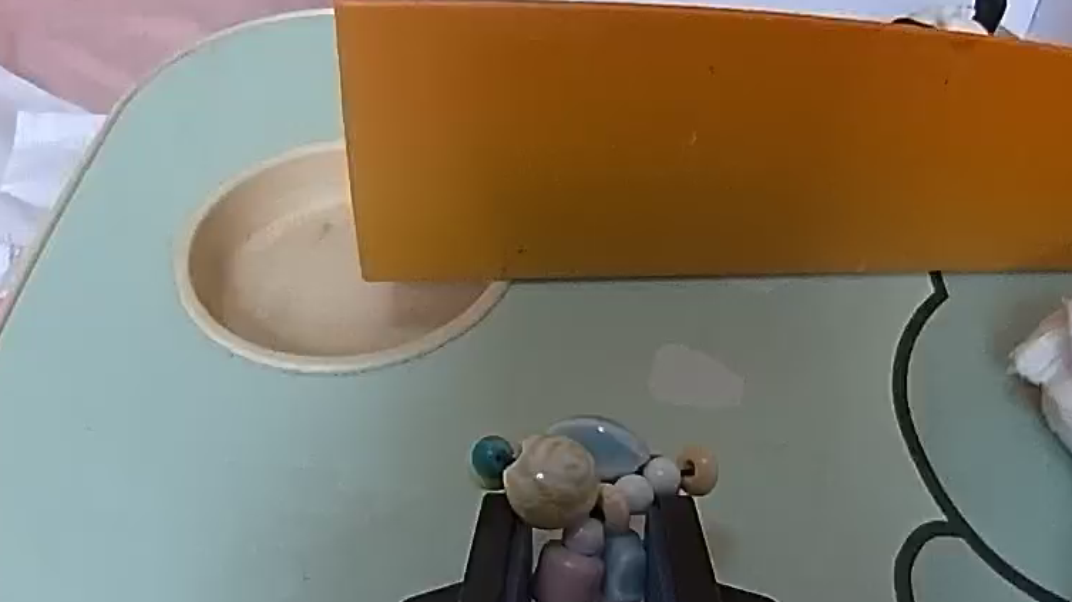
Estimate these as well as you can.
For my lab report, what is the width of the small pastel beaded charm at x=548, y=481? 1.1cm
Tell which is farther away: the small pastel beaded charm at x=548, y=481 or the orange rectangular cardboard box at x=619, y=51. the orange rectangular cardboard box
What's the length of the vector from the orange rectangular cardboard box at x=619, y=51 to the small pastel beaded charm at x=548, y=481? 7.6cm
